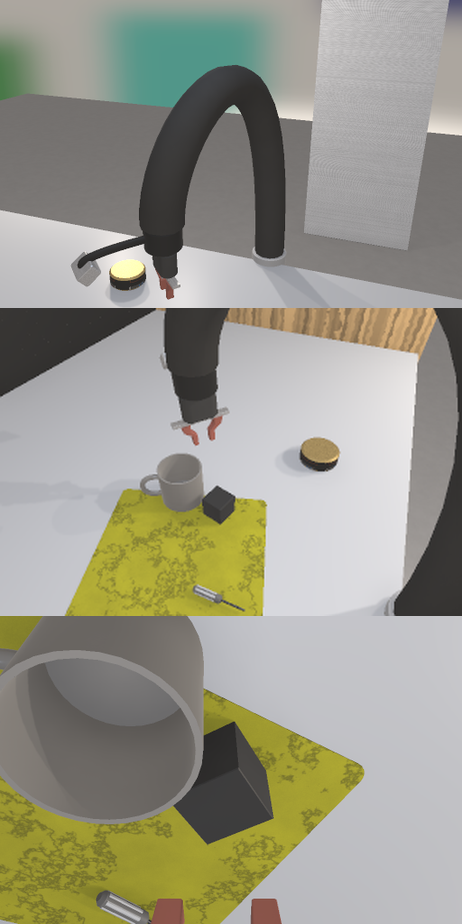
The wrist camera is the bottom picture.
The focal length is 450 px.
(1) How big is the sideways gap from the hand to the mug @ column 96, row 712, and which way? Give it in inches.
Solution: 3 in left
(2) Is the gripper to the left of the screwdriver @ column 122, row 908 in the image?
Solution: no
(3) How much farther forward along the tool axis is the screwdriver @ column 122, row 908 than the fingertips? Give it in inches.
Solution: ~5 in
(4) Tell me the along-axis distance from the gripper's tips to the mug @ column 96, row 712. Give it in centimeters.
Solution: ~14 cm
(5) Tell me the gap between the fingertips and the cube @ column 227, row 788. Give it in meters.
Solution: ~0.10 m
